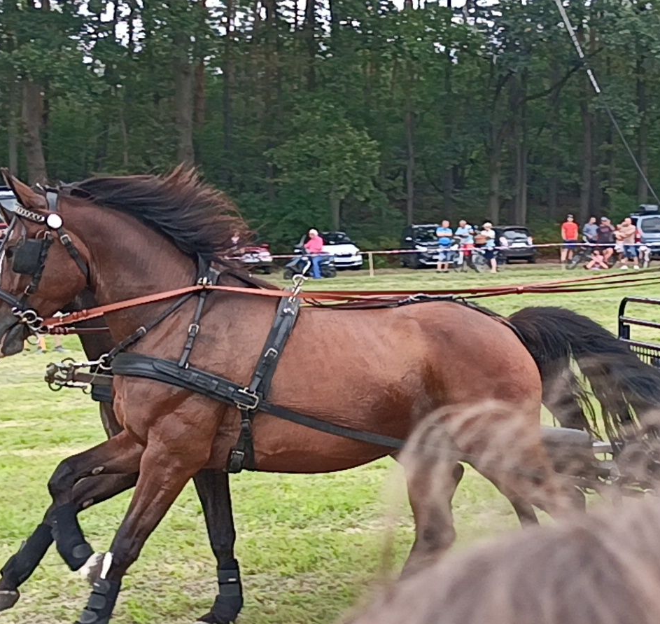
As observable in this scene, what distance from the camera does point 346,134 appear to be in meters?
35.7

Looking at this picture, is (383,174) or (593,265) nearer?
(593,265)

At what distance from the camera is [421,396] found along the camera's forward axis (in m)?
4.61

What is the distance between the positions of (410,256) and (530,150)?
13.4 meters

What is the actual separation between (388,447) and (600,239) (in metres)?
26.5

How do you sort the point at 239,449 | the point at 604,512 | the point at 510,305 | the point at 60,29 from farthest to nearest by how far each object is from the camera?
the point at 60,29
the point at 510,305
the point at 239,449
the point at 604,512

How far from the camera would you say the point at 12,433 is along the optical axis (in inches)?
349

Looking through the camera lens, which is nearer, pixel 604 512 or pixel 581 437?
pixel 604 512

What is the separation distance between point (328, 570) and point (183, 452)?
4.36 ft

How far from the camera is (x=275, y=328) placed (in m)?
4.49

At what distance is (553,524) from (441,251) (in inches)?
1030

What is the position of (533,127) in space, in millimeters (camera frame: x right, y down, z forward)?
(7925, -7162, 42784)

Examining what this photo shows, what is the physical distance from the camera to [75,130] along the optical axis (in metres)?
38.1

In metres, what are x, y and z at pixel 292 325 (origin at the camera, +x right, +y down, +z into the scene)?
(-0.15, 0.05, 4.51)

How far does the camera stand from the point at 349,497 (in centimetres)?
649

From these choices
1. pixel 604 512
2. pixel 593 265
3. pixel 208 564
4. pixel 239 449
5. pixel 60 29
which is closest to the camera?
pixel 604 512

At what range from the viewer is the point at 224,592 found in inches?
185

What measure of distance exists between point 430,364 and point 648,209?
98.8 feet

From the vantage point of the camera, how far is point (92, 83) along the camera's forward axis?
31.6m

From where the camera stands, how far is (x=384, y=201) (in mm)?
38266

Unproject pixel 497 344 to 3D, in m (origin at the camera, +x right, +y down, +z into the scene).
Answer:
(0.71, 0.14, 4.70)

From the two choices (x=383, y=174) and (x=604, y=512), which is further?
(x=383, y=174)

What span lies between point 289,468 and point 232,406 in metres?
0.40
